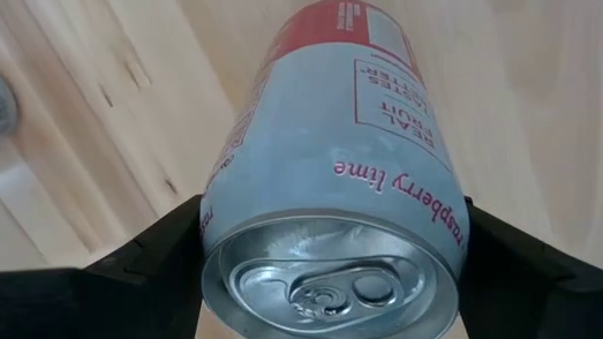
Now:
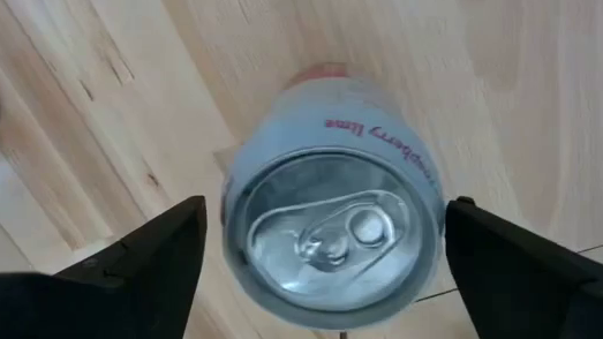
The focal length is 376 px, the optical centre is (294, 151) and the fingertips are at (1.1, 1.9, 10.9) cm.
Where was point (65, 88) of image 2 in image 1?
[84, 94]
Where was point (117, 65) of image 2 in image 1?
[135, 70]
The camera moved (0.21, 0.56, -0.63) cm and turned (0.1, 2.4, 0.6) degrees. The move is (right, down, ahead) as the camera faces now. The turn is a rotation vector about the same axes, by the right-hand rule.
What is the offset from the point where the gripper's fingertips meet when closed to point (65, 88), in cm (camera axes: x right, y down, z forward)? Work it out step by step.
Match in image 1: (84, 94)
Lens distortion: small
Corrected for the turn = (84, 94) rotated by (-0.1, -2.4, -0.6) degrees = (62, 96)
Disparity in y = 96 - 88 = 8 px, too small to triangulate
Estimated depth ≈ 26.5 cm
Right of the camera ≈ -16.4 cm
Down from the camera ≈ -4.5 cm
From the fingertips = (right, down, depth) - fingertips = (-16.4, -4.5, 26.5) - (1.1, 1.9, 10.9) = (-17.5, -6.4, 15.6) cm
Between the fingers? no
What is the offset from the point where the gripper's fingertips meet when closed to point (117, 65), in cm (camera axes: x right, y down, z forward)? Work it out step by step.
Match in image 1: (135, 70)
Lens distortion: small
Corrected for the turn = (135, 70) rotated by (-0.1, -2.4, -0.6) degrees = (115, 71)
Disparity in y = 71 - 65 = 6 px, too small to triangulate
Estimated depth ≈ 25.6 cm
Right of the camera ≈ -12.2 cm
Down from the camera ≈ -5.9 cm
From the fingertips = (right, down, depth) - fingertips = (-12.2, -5.9, 25.6) - (1.1, 1.9, 10.9) = (-13.3, -7.8, 14.7) cm
Between the fingers? no
